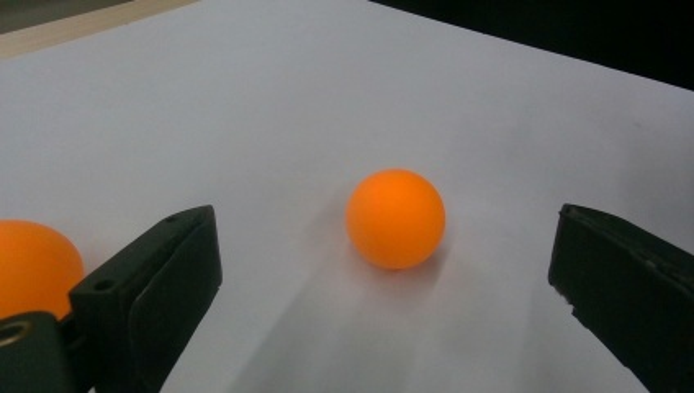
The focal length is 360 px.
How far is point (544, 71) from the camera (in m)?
0.294
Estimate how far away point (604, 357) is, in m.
0.134
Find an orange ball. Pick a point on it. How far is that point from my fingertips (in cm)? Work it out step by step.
Where the fingertips would meet: at (377, 220), depth: about 11.4 cm
Orange ball: at (396, 212), depth: about 12.8 cm
Forward = object depth - fingertip depth = 12.8 - 11.4 = 1.4 cm
Right of the fingertips: about 0.8 cm
Down from the fingertips: about -0.2 cm
Straight-line distance = sqrt(forward^2 + right^2 + down^2) = sqrt(1.4^2 + 0.8^2 + (-0.2)^2) = 1.6 cm
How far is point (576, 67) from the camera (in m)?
0.303
